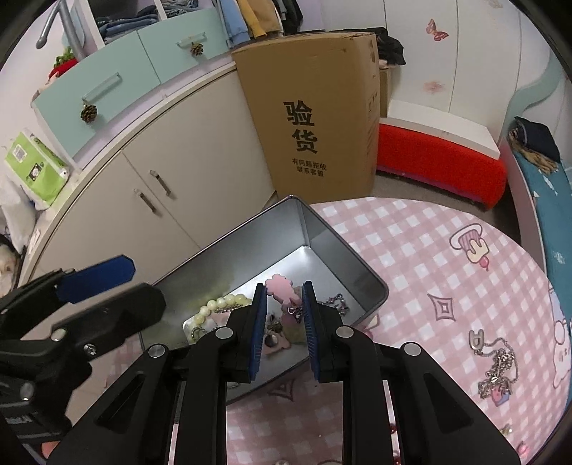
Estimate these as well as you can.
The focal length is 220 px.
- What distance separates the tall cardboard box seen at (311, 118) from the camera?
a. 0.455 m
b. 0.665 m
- b
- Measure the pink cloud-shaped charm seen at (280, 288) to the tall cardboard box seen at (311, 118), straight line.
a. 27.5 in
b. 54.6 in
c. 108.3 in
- a
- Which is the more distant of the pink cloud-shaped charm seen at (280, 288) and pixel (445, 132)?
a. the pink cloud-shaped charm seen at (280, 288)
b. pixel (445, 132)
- b
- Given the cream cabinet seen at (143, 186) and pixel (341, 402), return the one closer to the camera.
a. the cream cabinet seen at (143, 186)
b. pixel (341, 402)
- b
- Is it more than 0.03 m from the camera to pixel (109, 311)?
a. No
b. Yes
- b
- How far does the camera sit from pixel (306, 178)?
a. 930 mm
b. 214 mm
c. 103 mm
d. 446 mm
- a
